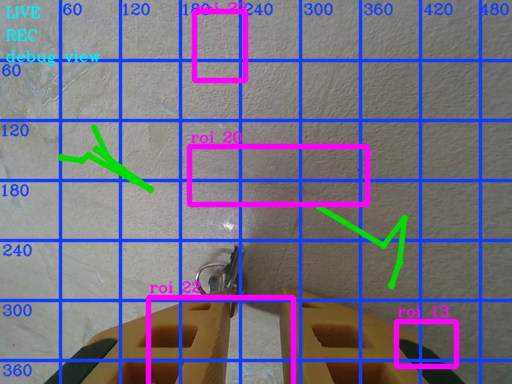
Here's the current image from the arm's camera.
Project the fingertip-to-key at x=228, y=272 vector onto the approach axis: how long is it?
0.5 centimetres
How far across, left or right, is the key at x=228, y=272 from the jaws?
Left 0.9 centimetres
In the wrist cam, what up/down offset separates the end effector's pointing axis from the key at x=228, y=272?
Up 0.7 centimetres
